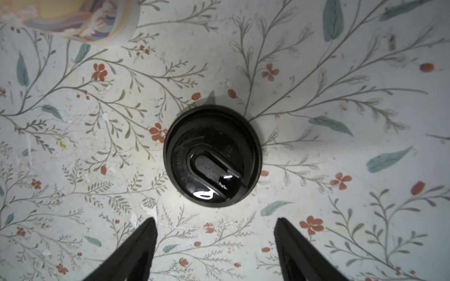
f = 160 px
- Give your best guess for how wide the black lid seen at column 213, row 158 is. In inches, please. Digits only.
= 3.3
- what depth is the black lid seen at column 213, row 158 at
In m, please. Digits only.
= 0.129
